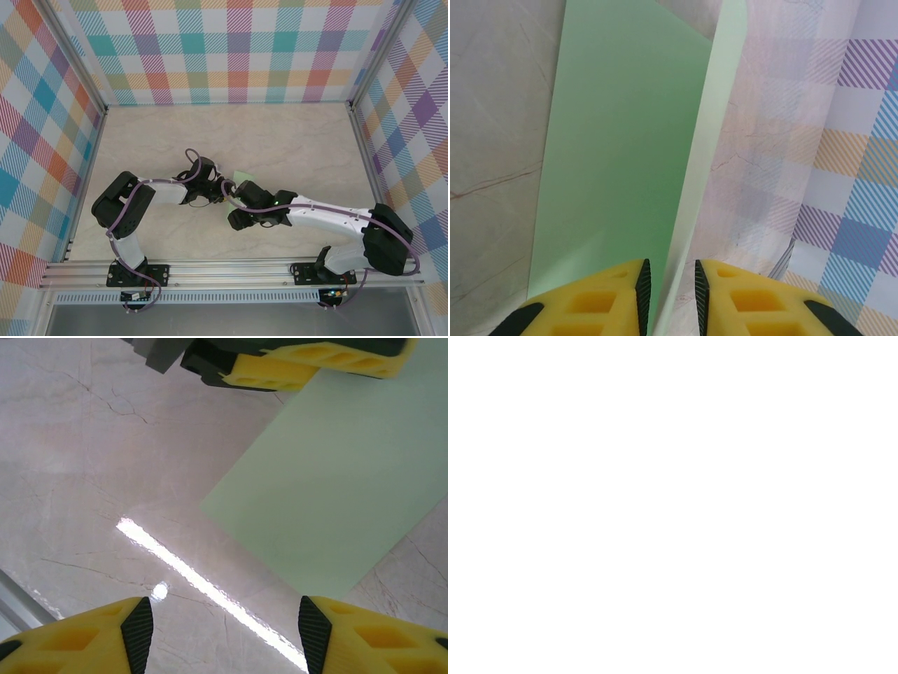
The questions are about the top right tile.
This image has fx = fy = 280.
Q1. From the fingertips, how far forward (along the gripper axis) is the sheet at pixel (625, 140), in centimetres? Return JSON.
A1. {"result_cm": 3.3}

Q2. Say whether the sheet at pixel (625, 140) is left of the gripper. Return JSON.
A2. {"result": true}

